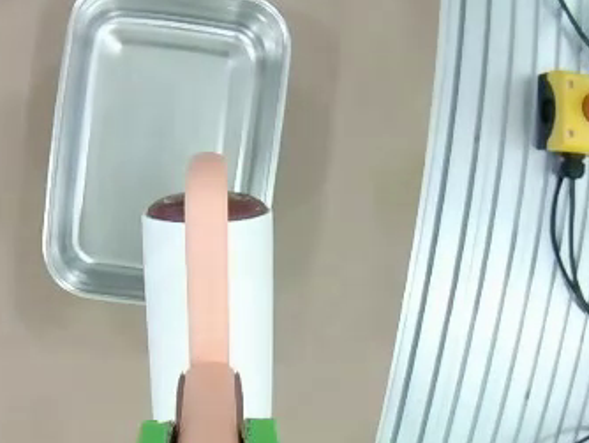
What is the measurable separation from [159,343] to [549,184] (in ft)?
1.810

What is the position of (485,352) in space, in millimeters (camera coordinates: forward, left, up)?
(636, -201, -130)

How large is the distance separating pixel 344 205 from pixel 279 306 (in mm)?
82

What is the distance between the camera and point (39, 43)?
383 millimetres

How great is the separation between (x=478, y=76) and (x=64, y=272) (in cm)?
44.9

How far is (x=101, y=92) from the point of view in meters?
0.359

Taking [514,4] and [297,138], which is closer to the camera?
[297,138]

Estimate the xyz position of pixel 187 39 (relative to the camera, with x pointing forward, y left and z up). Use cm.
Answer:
(37.2, 6.1, 11.0)

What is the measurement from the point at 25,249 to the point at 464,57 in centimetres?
44.6

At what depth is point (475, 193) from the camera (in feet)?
2.038

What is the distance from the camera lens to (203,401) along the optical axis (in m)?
0.144

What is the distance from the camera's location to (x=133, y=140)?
0.367 metres

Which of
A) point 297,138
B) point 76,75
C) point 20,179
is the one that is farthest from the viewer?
point 297,138

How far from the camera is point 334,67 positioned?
430 mm

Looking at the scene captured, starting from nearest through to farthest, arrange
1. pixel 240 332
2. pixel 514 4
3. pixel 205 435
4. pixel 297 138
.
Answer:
pixel 205 435, pixel 240 332, pixel 297 138, pixel 514 4

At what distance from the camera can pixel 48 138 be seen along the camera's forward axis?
0.388 metres

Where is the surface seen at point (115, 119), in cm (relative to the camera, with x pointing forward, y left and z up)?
(36.3, 10.3, 6.1)

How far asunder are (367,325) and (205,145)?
17.2 centimetres

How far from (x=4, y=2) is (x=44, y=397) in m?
0.269

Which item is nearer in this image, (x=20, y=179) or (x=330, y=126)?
(x=20, y=179)

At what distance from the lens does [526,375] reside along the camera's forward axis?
65.1cm

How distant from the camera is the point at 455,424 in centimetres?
63.5

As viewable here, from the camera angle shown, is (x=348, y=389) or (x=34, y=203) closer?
(x=34, y=203)
